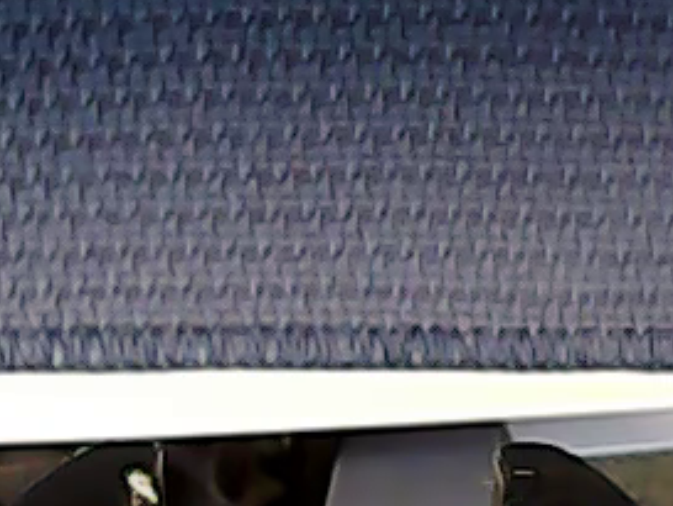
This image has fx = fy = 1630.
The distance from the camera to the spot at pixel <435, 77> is 340 millimeters.
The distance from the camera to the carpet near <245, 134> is 342 millimeters.
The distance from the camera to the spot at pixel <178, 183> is 344 millimeters.
